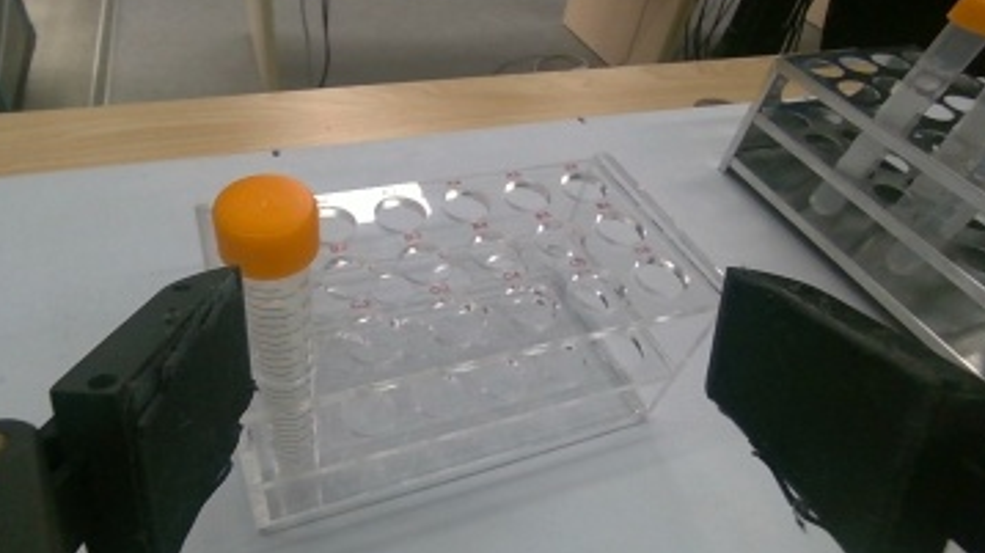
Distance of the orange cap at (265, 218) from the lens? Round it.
5in
